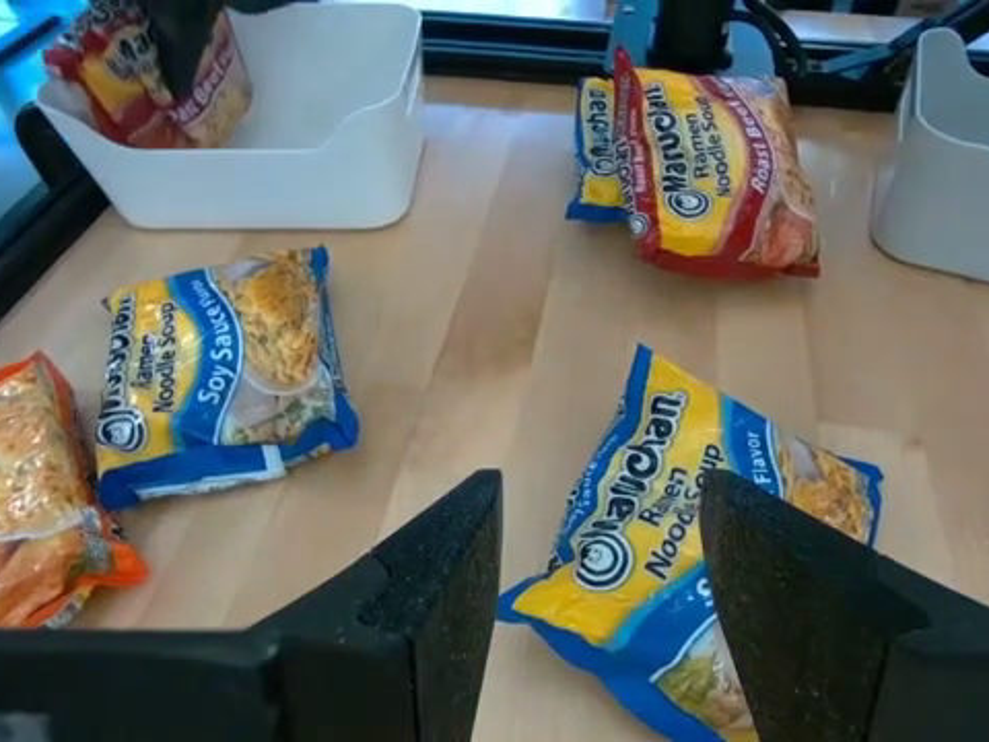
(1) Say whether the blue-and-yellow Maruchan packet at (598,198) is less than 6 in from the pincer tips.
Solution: no
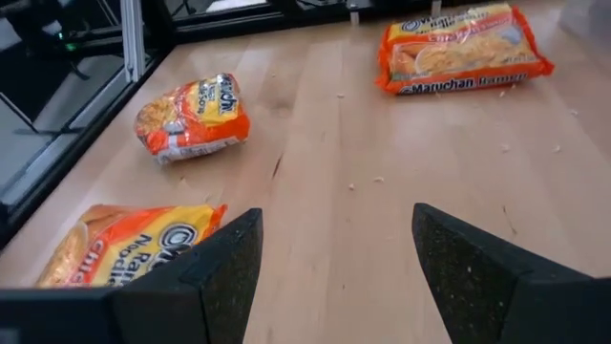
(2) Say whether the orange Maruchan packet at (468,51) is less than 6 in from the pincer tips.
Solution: no
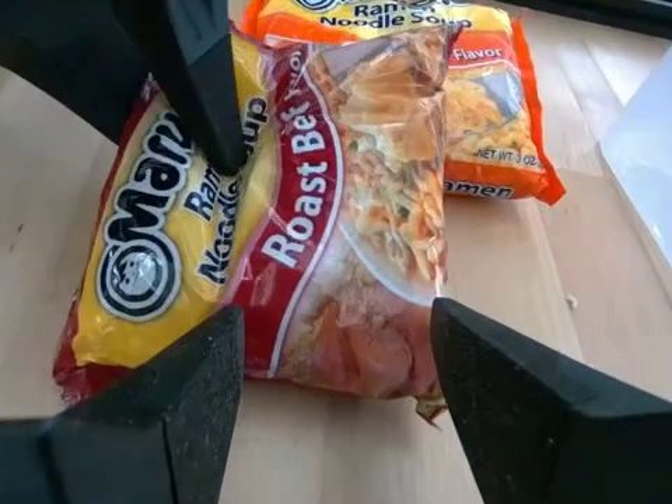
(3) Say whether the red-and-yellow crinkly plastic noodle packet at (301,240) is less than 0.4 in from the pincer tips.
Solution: no
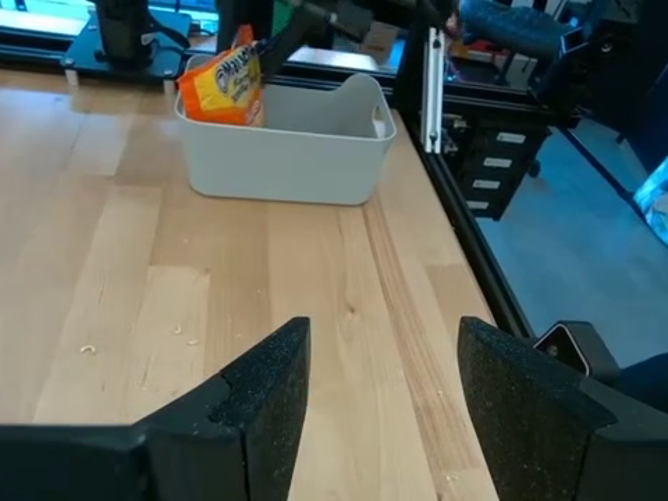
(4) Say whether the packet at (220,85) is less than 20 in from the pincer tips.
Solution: yes
